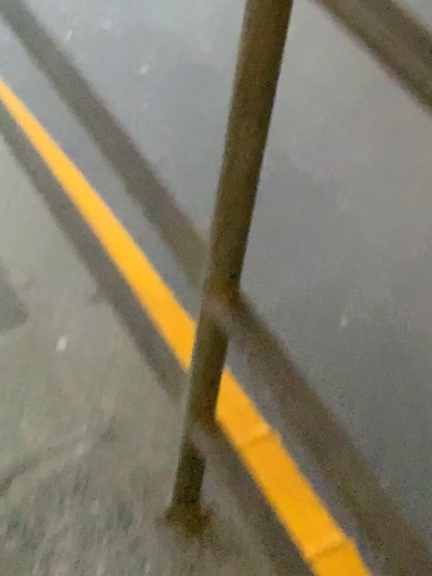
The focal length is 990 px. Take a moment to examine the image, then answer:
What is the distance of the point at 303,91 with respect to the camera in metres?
4.00

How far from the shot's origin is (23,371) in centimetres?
162

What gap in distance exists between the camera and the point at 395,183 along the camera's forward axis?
3.50m

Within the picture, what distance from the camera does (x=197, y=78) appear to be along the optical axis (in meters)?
3.66

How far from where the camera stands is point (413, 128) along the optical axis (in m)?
3.77

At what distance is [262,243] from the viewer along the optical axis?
332 cm

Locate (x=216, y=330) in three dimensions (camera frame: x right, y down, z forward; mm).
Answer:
(1, 47, 1113)

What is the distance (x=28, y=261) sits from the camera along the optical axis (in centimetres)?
179

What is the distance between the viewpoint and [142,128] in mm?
3382

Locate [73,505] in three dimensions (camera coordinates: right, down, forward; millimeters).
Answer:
(-204, 312, 1476)

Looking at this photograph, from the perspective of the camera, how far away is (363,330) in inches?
121

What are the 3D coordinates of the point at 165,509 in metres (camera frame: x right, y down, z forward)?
(-0.07, 0.32, 1.49)
